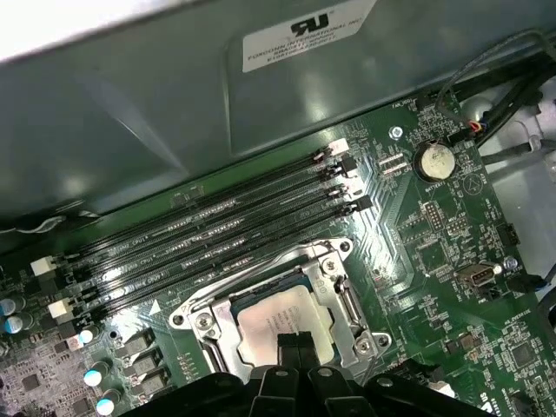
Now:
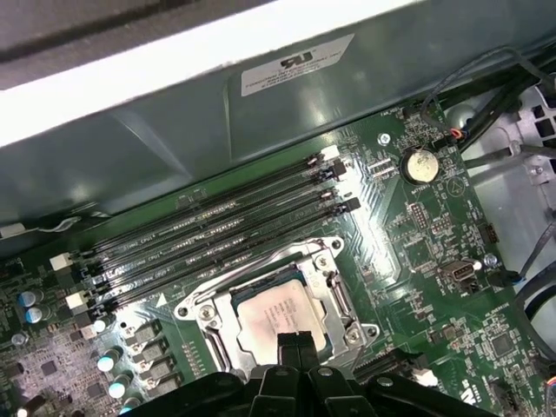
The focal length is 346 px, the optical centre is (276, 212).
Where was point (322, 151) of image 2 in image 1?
[330, 145]
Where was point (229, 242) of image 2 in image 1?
[229, 244]
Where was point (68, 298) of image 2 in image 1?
[50, 306]
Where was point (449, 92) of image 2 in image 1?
[464, 83]
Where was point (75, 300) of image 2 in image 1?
[58, 308]
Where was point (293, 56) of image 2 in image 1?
[306, 18]
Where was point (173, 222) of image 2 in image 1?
[167, 223]
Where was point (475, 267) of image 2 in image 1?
[495, 271]
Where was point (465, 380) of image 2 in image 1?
[483, 394]
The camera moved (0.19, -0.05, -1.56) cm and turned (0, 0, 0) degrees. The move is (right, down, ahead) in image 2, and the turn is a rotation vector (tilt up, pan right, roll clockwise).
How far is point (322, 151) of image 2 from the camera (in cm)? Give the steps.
In image 1: (330, 145)
Lens distortion: small
With the camera's turn undone = (330, 145) rotated by (0, 0, 0) degrees = (330, 145)
Disparity in x = 330 - 322 = 8 px, too small to triangulate
Depth by eye: about 18.5 cm
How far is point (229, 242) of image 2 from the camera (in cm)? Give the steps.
In image 1: (229, 244)
Lens distortion: small
With the camera's turn undone = (229, 244) rotated by (0, 0, 0) degrees = (229, 244)
Disparity in y = 244 - 242 = 2 px, too small to triangulate
Depth by eye: about 19.3 cm
